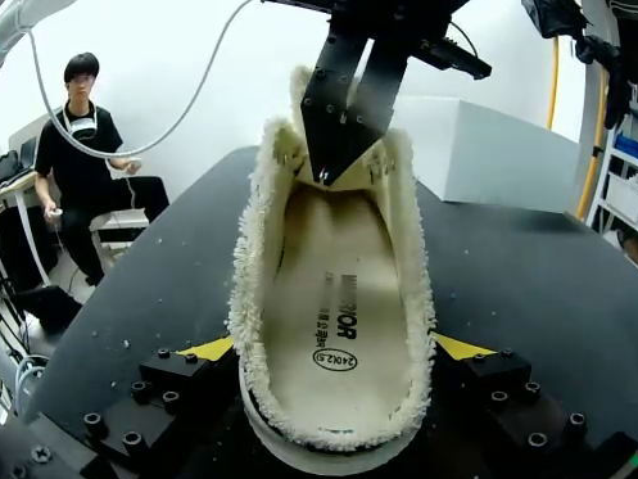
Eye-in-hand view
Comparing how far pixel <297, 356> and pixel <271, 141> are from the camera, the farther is pixel <271, 141>.
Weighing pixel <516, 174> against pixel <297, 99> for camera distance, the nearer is pixel <297, 99>.
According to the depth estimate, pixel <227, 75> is 1199mm from the camera.
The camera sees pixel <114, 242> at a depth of 1607mm.
